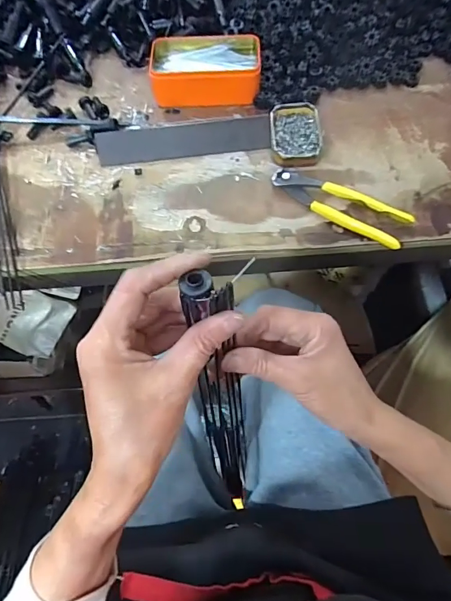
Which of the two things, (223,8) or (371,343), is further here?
(371,343)

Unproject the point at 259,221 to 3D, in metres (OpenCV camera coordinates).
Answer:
(0.040, -0.092, 0.474)

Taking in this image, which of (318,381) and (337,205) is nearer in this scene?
(318,381)

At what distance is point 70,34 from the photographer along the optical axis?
59.2 centimetres

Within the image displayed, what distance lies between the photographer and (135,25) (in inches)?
22.88

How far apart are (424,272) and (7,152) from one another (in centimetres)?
102.2

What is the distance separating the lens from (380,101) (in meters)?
0.536

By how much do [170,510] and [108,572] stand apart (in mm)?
159

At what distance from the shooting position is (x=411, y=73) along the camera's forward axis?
0.546 meters

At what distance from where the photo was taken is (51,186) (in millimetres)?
512

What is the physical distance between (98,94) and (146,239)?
25.1 cm

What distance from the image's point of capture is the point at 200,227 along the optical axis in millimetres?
476

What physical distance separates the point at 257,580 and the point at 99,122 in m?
0.560

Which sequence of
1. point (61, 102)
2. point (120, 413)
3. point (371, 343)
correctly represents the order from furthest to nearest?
point (371, 343) > point (61, 102) > point (120, 413)

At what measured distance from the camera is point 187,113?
54.9 cm

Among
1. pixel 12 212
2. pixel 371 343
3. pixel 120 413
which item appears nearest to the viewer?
pixel 120 413

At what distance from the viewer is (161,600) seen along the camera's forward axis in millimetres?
376

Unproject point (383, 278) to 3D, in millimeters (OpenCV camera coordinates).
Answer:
(467, -64, 1204)

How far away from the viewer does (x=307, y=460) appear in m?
0.440

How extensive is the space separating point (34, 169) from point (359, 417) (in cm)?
48.1

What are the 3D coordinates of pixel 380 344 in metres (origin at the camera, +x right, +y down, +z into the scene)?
(0.479, 0.136, 1.256)

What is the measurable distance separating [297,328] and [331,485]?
0.768 ft

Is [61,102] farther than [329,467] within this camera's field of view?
Yes
